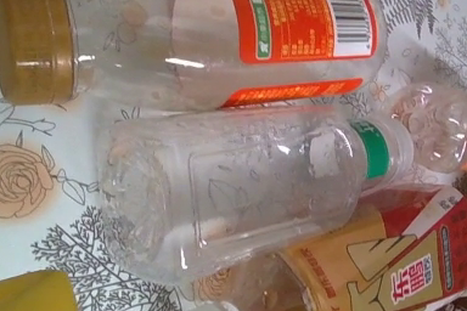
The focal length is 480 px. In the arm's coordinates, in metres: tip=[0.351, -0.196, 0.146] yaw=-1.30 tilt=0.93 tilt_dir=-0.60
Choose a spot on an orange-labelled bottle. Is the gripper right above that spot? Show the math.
Orange-labelled bottle: pixel (187, 44)
Going straight down, the gripper lands at: (71, 229)
Gap right in the image ~ 0.020 m
Gap up in the image ~ 0.067 m
Image right, in the arm's axes = (cos(yaw), sin(yaw)) = (cos(-1.30), sin(-1.30)) = (0.267, -0.964)
Image up, in the arm's axes = (-sin(yaw), cos(yaw)) = (0.964, 0.267)
Move = gap right * image right + gap up * image up = 0.020 * (0.267, -0.964) + 0.067 * (0.964, 0.267) = (0.070, -0.001) m
Goal = tip + move = (0.351, -0.196) + (0.070, -0.001) = (0.421, -0.197) m
Distance to move = sqrt(0.070**2 + (-0.001)**2) = 0.070 m
Lined up (within 0.02 m)? 0.070 >= 0.02, so no
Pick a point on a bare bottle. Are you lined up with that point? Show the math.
Bare bottle: pixel (248, 190)
Going straight down, the gripper lands at: (71, 229)
Gap right in the image ~ 0.044 m
Gap up in the image ~ 0.015 m
Image right, in the arm's axes = (cos(yaw), sin(yaw)) = (cos(-1.30), sin(-1.30)) = (0.267, -0.964)
Image up, in the arm's axes = (-sin(yaw), cos(yaw)) = (0.964, 0.267)
Move = gap right * image right + gap up * image up = 0.044 * (0.267, -0.964) + 0.015 * (0.964, 0.267) = (0.026, -0.038) m
Goal = tip + move = (0.351, -0.196) + (0.026, -0.038) = (0.377, -0.234) m
Distance to move = sqrt(0.026**2 + (-0.038)**2) = 0.046 m
Lined up (within 0.02 m)? 0.046 >= 0.02, so no
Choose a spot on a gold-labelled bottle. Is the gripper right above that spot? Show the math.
Gold-labelled bottle: pixel (333, 299)
Going straight down, the gripper lands at: (71, 229)
Gap right in the image ~ 0.081 m
Gap up in the image ~ -0.032 m
Image right, in the arm's axes = (cos(yaw), sin(yaw)) = (cos(-1.30), sin(-1.30)) = (0.267, -0.964)
Image up, in the arm's axes = (-sin(yaw), cos(yaw)) = (0.964, 0.267)
Move = gap right * image right + gap up * image up = 0.081 * (0.267, -0.964) + (-0.032) * (0.964, 0.267) = (-0.009, -0.087) m
Goal = tip + move = (0.351, -0.196) + (-0.009, -0.087) = (0.342, -0.283) m
Distance to move = sqrt((-0.009)**2 + (-0.087)**2) = 0.087 m
Lined up (within 0.02 m)? 0.087 >= 0.02, so no
